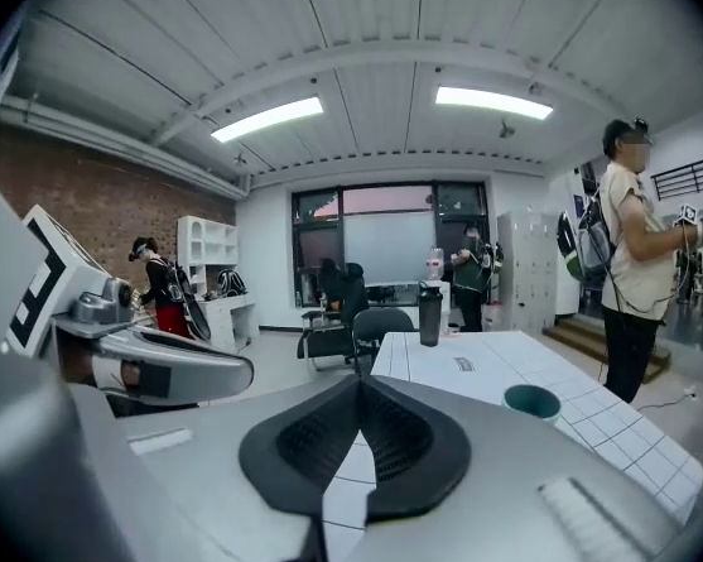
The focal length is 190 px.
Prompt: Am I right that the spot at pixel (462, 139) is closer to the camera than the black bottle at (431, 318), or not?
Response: no

